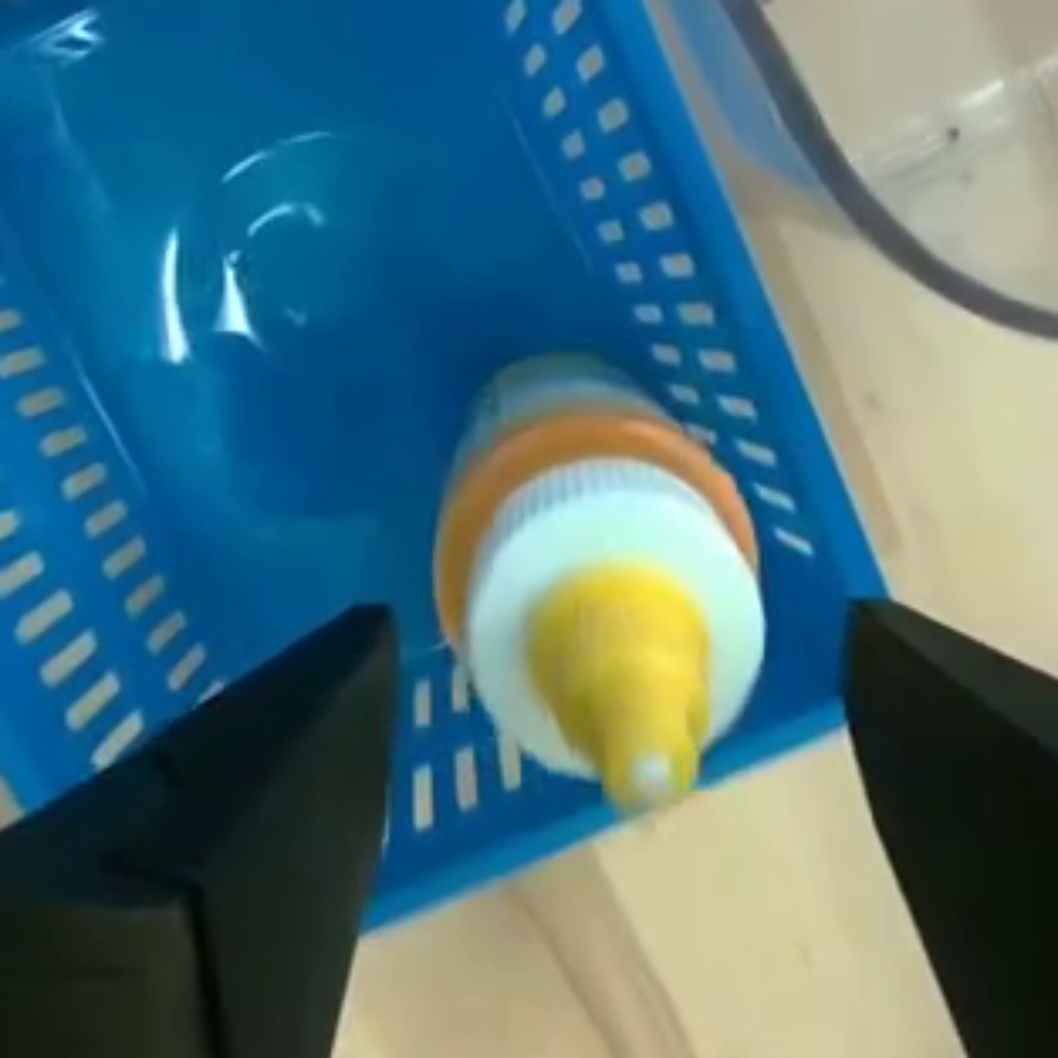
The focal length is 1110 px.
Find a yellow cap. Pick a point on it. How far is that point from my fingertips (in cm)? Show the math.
Where the fingertips would meet: at (647, 663), depth ≈ 10.9 cm
Yellow cap: at (620, 647), depth ≈ 8.7 cm
Forward = object depth - fingertip depth = 8.7 - 10.9 = -2.2 cm
Right of the fingertips ≈ -0.4 cm
Down from the fingertips ≈ -0.5 cm
Total distance = √(forward² + right² + down²) = √((-2.2)² + (-0.4)² + (-0.5)²) = 2.3 cm
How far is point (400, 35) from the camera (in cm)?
17.8
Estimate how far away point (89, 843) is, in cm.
6.2
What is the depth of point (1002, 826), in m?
0.08
